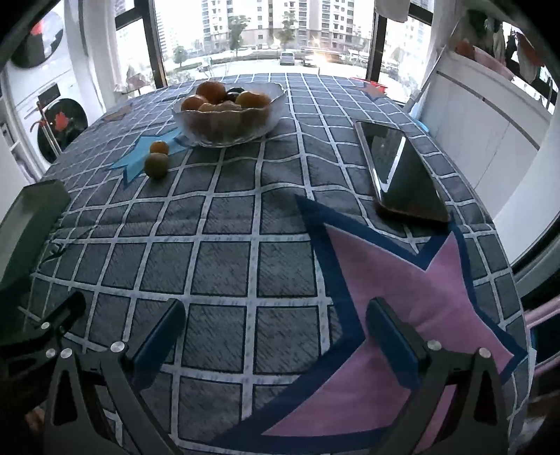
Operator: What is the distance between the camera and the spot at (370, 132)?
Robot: Estimated at 215 mm.
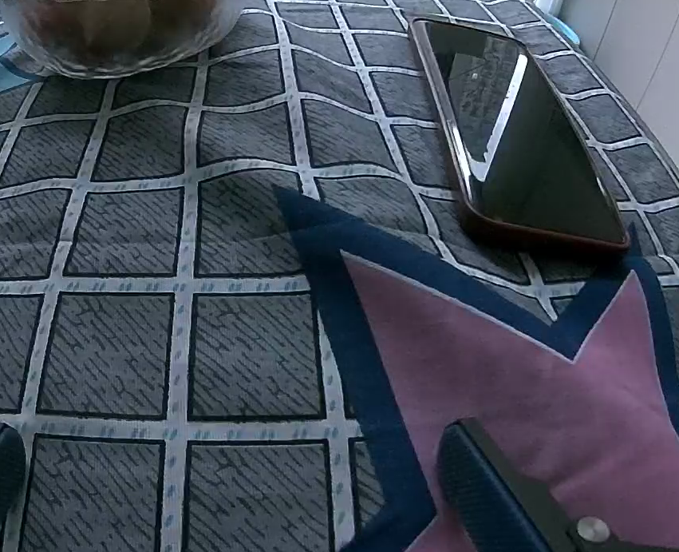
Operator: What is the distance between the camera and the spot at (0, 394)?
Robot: Estimated at 102 mm.
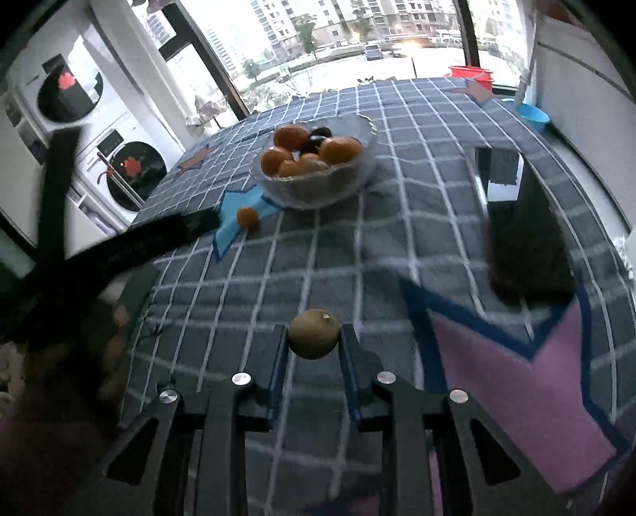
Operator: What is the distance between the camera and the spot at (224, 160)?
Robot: Estimated at 388 mm.
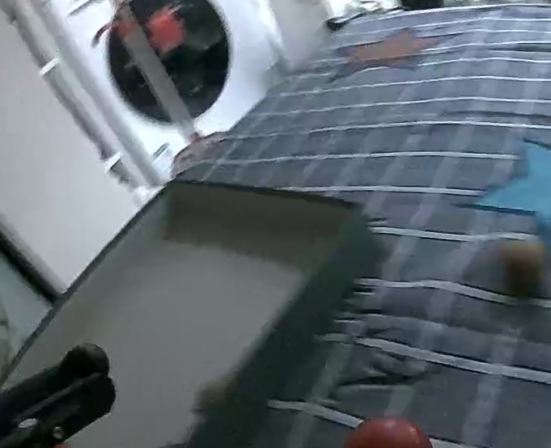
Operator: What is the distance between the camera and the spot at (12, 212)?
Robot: Estimated at 928 mm.
